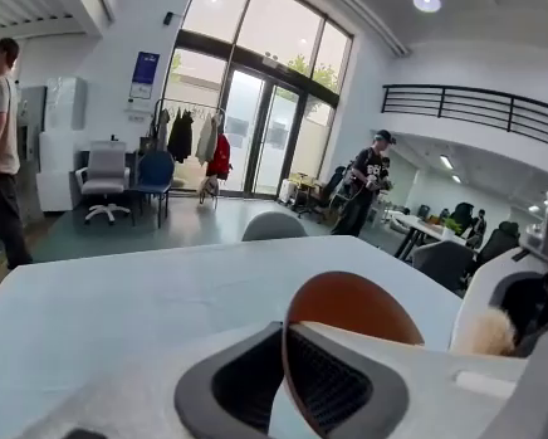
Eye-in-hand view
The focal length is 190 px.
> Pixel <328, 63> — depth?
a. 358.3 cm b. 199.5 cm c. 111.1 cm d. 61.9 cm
a
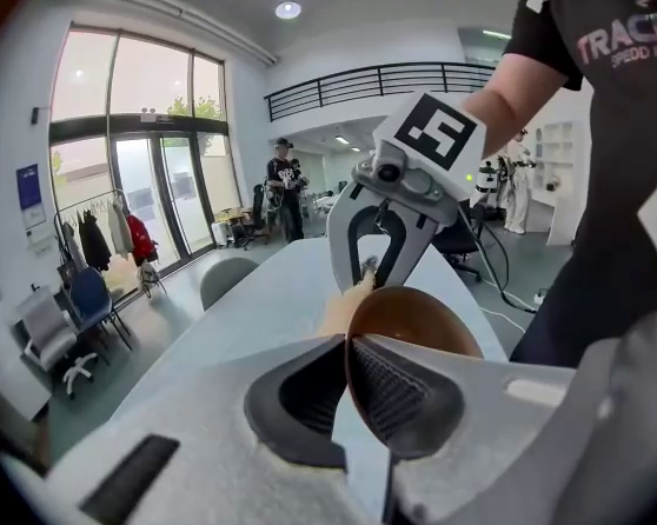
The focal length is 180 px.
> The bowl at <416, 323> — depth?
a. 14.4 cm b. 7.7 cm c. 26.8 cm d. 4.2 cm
a
